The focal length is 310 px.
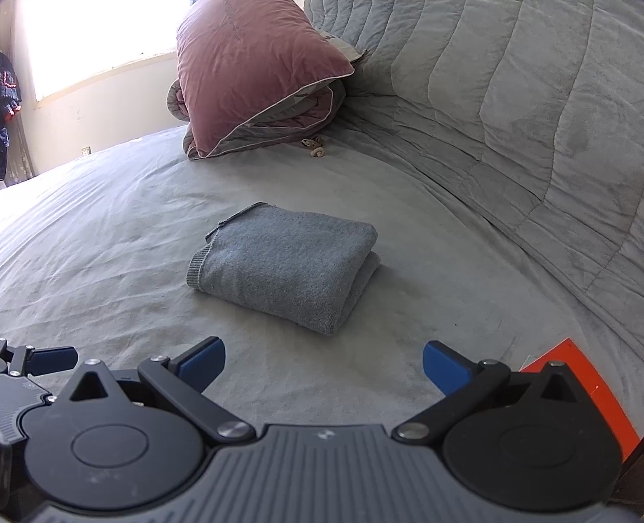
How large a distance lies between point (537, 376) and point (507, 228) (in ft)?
1.26

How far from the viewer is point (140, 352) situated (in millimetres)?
282

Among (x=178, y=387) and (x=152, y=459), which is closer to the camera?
(x=152, y=459)

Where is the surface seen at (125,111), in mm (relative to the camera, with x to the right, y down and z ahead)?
(-1543, -1187, 1804)

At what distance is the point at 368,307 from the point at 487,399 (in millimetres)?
259

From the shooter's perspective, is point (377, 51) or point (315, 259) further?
point (377, 51)

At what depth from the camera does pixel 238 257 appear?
32.5 cm

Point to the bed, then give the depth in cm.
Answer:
(116, 240), 46.1 cm

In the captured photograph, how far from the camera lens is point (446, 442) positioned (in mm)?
51

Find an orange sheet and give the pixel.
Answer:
(584,376)

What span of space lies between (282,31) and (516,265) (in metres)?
0.64

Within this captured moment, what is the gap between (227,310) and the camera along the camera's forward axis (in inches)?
13.07

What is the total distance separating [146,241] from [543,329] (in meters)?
0.58

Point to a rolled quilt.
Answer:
(280, 117)

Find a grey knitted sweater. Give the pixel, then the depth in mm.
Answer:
(285, 265), 313 mm

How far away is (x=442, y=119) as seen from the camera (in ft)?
1.66

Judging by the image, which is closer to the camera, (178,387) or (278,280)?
(178,387)

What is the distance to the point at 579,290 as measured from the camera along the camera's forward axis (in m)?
0.28

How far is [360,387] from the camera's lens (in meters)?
0.25

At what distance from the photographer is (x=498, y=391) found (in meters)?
0.07

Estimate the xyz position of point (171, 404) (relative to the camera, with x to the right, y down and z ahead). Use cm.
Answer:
(-3.9, 3.7, 6.5)

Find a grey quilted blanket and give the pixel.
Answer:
[506, 98]

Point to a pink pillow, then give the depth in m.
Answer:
[255, 64], 0.536 m
